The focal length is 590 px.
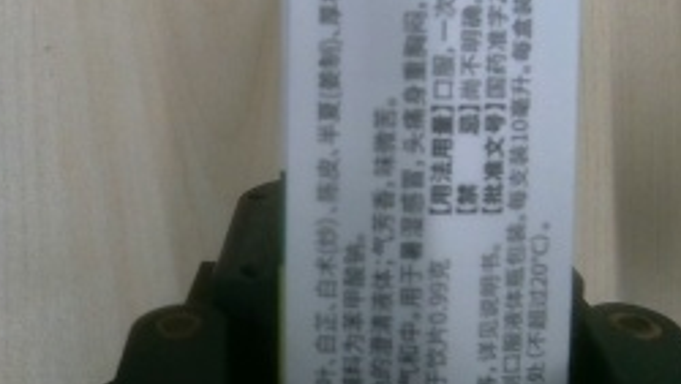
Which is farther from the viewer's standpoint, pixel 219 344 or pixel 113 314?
pixel 113 314

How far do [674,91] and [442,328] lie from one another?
121 mm

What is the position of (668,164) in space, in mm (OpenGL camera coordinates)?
(84, 7, -155)

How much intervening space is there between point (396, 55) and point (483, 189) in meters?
0.017

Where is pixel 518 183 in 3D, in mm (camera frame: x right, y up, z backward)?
(19, 1, -65)

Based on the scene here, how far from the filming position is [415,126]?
63 mm

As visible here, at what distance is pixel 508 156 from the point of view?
65mm

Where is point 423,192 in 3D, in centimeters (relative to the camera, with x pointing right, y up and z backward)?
(0.9, 0.0, -6.4)

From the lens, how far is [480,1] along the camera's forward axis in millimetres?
62

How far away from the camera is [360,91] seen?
0.206 feet

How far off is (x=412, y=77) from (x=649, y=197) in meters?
0.118

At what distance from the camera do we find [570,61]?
0.212 feet

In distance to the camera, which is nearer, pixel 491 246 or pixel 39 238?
pixel 491 246

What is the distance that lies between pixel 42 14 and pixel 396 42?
11.1 cm

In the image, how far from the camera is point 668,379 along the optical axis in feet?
0.210

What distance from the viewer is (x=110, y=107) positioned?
14.1 centimetres

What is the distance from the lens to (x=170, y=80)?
0.142 m

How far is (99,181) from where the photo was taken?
142 mm

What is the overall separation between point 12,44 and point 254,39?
5.8cm

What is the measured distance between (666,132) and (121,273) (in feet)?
0.466

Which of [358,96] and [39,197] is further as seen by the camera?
[39,197]
